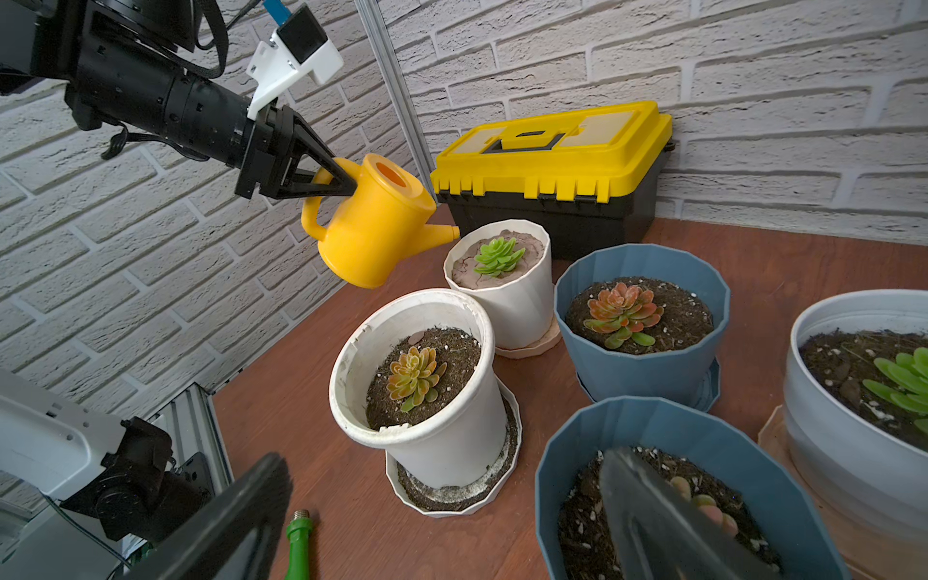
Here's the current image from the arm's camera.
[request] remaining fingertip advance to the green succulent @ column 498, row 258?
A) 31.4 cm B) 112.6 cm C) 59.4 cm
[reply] A
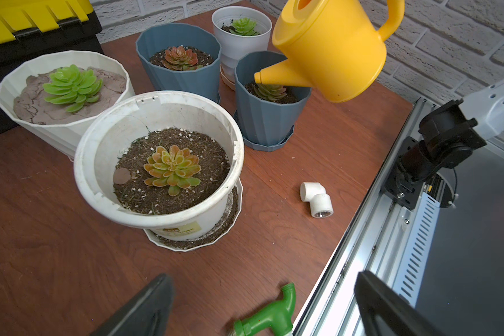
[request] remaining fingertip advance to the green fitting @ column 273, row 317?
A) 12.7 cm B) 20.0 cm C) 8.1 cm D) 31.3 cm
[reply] C
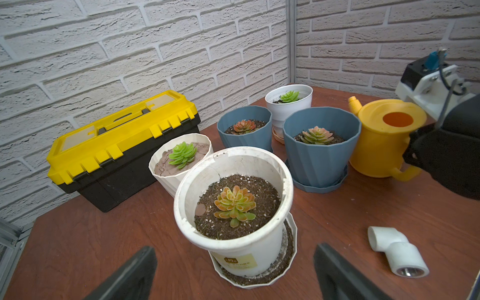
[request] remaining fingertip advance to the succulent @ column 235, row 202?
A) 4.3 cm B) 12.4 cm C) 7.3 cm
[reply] B
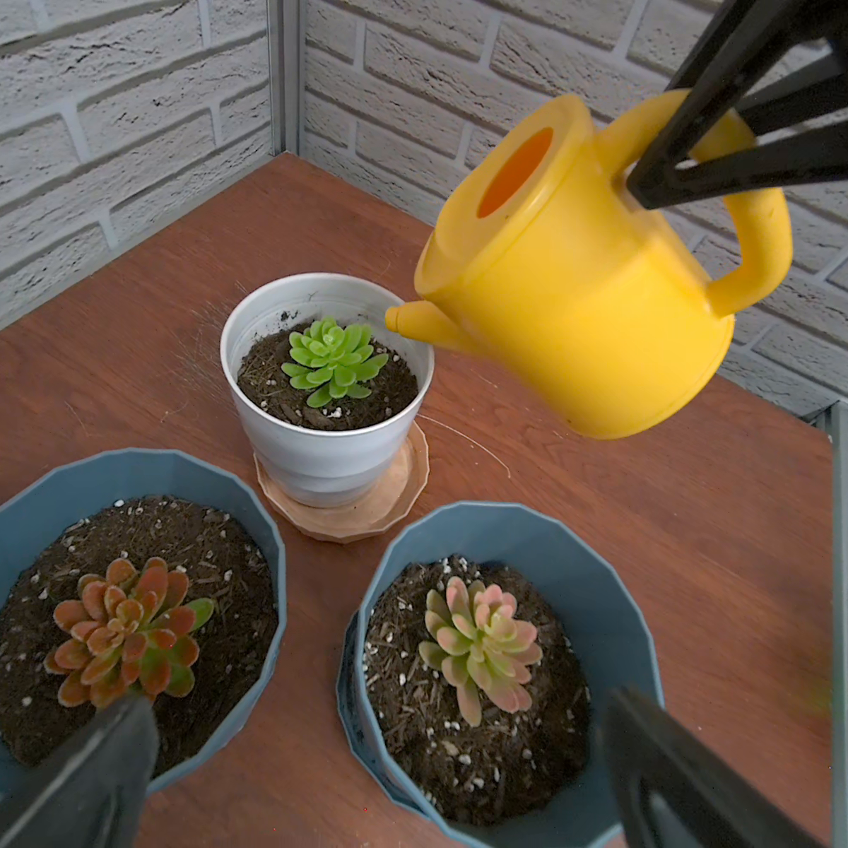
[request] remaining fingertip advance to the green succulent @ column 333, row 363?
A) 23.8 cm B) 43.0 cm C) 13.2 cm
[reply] A
